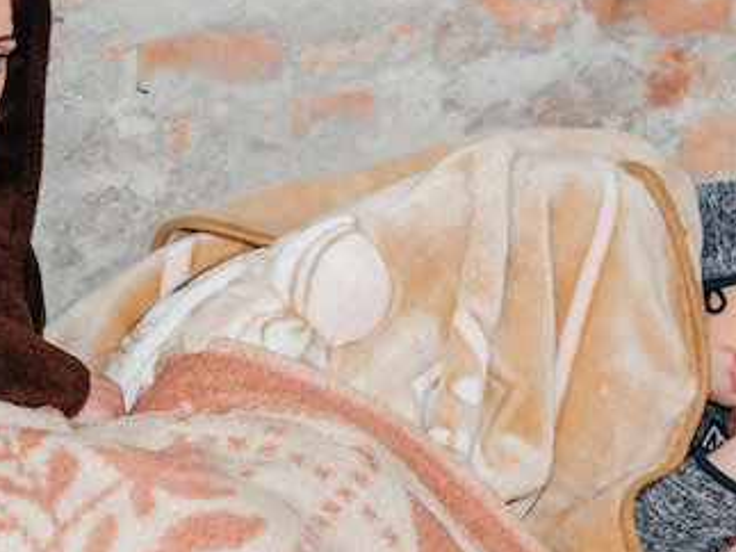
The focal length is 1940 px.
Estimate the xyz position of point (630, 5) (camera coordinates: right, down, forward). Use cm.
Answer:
(36, -37, 267)

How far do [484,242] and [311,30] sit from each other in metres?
0.44

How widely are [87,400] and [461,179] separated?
1.81 feet

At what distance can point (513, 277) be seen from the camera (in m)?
2.33

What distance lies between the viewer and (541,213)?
234 cm

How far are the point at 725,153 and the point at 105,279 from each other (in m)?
0.91

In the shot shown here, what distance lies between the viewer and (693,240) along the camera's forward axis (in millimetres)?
2432

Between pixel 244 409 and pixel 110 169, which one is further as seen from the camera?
pixel 110 169

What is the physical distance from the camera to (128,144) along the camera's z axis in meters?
2.56

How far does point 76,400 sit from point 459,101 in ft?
2.65

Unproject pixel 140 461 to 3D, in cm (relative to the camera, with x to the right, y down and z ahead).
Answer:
(-22, 18, 188)

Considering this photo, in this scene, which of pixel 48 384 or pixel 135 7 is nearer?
pixel 48 384

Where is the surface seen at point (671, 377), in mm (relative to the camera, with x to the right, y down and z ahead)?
(365, 122, 2349)

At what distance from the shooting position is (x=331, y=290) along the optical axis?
227 cm

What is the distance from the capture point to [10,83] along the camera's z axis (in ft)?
7.54

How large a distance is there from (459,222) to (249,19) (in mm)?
424

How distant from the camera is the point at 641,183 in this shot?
2403 mm

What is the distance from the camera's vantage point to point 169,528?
6.00ft

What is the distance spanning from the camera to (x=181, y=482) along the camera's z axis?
1867mm

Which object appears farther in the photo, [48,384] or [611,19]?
[611,19]

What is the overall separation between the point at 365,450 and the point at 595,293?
0.42 metres
